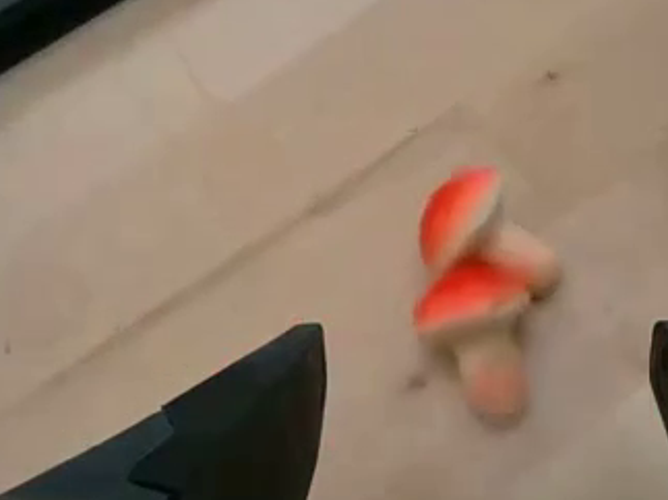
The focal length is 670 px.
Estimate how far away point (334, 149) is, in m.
0.198
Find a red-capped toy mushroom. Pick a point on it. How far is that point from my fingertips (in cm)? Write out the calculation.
Where the fingertips would meet: at (485, 363), depth ≈ 11.0 cm
Red-capped toy mushroom: at (470, 308), depth ≈ 15.3 cm
Ahead = object depth − fingertip depth = 15.3 − 11.0 = 4.3 cm
Right of the fingertips ≈ 0.1 cm
Down from the fingertips ≈ -0.5 cm
Straight-line distance = √(ahead² + right² + down²) = √(4.3² + 0.1² + (-0.5)²) = 4.3 cm
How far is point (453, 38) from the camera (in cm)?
20.9
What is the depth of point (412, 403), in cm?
16.4
